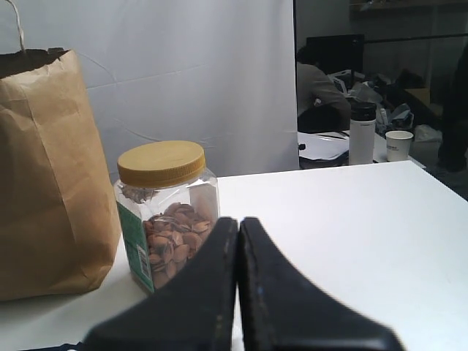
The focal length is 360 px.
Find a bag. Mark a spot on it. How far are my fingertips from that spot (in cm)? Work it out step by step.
Where the fingertips would meet: pixel (237, 261), depth ≈ 12.0 cm
Bag: pixel (61, 228), depth ≈ 40.3 cm
Ahead = object depth - fingertip depth = 40.3 - 12.0 = 28.3 cm
Right of the fingertips ≈ -19.3 cm
Down from the fingertips ≈ 4.2 cm
Total distance = sqrt(ahead^2 + right^2 + down^2) = sqrt(28.3^2 + (-19.3)^2 + 4.2^2) = 34.5 cm
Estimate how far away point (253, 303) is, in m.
0.065
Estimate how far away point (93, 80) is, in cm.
100.7
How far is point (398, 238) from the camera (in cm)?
50.4
